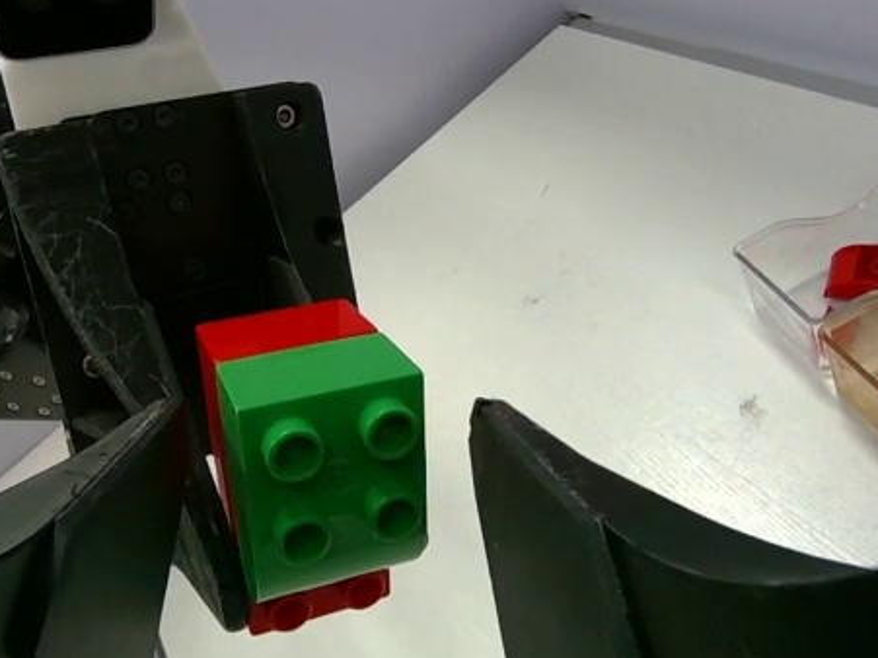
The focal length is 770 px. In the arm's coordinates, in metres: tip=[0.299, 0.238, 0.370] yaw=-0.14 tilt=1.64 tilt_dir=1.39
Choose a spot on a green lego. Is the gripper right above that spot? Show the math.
Green lego: pixel (329, 466)
Going straight down, the gripper lands at: (326, 413)
Offset right in the image ≈ 0.007 m
Offset up in the image ≈ -0.021 m
Image right, in the arm's axes = (cos(yaw), sin(yaw)) = (cos(-0.14), sin(-0.14)) = (0.990, -0.140)
Image up, in the arm's axes = (-sin(yaw), cos(yaw)) = (0.140, 0.990)
Move = offset right * image right + offset up * image up = 0.007 * (0.990, -0.140) + (-0.021) * (0.140, 0.990) = (0.004, -0.022) m
Target = tip + move = (0.299, 0.238) + (0.004, -0.022) = (0.303, 0.216) m
Length of the move = sqrt(0.004^2 + (-0.022)^2) = 0.022 m
Lined up (within 0.02 m)? 0.022 >= 0.02, so no
